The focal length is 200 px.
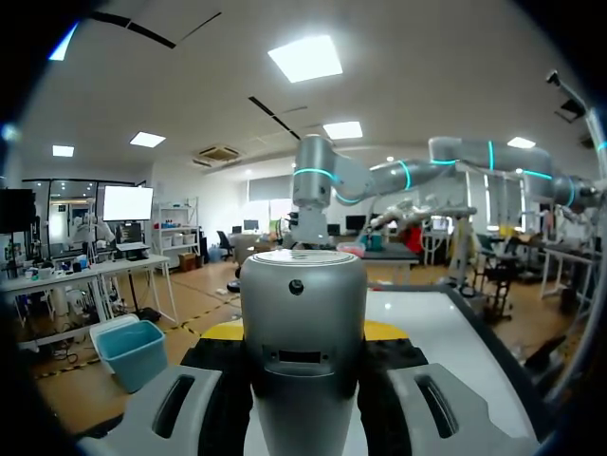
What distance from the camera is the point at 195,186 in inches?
184.09

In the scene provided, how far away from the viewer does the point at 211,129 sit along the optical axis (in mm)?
2718

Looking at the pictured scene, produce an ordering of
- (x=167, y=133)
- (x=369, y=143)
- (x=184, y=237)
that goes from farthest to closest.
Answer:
(x=184, y=237), (x=369, y=143), (x=167, y=133)

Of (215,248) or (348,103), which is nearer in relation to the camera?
(348,103)

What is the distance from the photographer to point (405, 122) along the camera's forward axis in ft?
8.48

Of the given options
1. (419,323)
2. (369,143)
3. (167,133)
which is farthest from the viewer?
(369,143)

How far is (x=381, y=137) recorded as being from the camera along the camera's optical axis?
3299 mm

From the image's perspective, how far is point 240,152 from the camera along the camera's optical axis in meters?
3.99

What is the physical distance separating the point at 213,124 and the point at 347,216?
361.3 centimetres

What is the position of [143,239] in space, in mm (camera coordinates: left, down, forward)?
(3961, 115, 3647)

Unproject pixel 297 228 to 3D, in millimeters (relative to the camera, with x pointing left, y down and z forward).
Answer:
(24, -15, 456)

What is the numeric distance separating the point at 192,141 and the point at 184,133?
35.9 cm

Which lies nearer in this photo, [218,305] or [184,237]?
[218,305]

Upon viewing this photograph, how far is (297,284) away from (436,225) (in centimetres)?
542.3

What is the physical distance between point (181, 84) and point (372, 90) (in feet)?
7.37

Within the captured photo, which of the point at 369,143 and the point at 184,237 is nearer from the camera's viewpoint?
the point at 369,143

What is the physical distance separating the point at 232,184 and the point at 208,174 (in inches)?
37.39

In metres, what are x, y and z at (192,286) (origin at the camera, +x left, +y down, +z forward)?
(1.967, 0.870, 2.925)

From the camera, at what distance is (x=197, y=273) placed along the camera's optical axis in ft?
12.27

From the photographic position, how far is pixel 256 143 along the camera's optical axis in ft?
11.90

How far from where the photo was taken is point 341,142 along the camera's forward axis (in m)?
3.70

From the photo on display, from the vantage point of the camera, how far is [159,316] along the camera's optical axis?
1.69 metres

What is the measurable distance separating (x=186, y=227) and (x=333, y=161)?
15.389 ft
